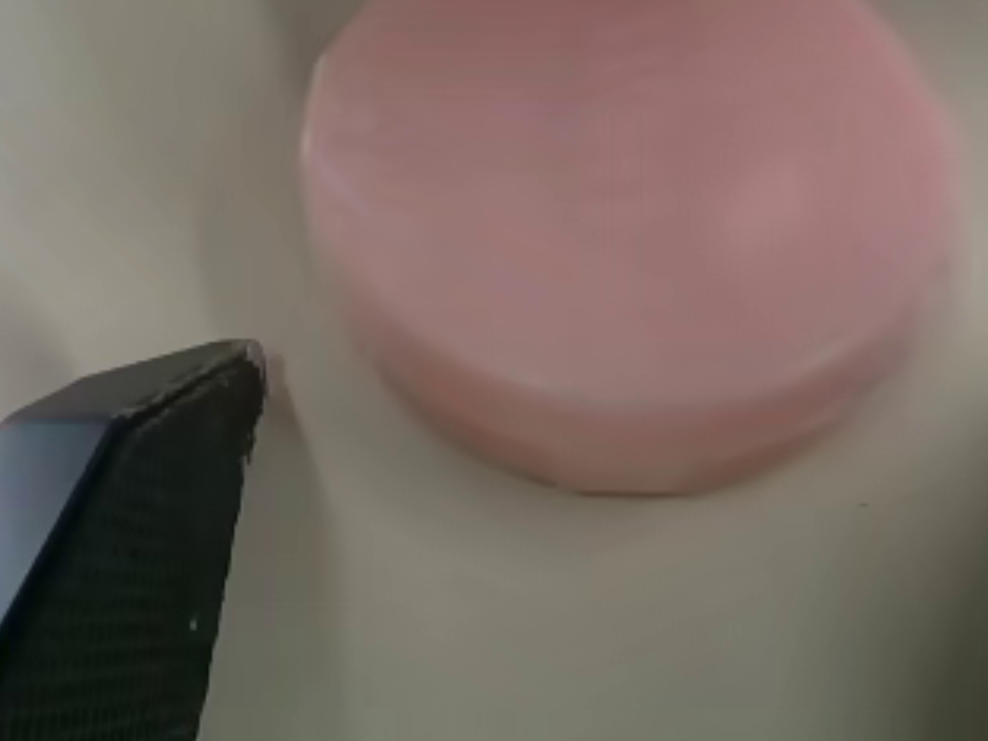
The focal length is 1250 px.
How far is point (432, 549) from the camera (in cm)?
9.7
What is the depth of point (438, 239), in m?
0.10
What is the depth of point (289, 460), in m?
0.10
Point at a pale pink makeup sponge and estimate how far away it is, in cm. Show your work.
Location: (625, 166)
Opposite edges: (356, 334), (911, 57)
Apparent size = sqrt((911 - 356)^2 + (334 - 57)^2) = 620 px
True size: about 5.5 cm
Distance = focal length * true size / apparent size = 1250 * 5.5 / 620 = 11.1 cm
